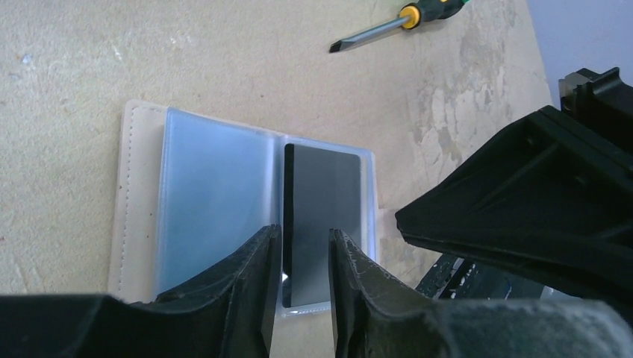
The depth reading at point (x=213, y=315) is 0.064 m.
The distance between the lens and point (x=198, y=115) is 0.156 m.
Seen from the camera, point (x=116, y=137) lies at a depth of 0.134 m.
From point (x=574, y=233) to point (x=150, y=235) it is 0.167 m.
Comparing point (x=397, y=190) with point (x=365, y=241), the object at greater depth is point (x=397, y=190).
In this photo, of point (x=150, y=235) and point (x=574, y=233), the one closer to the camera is point (x=574, y=233).
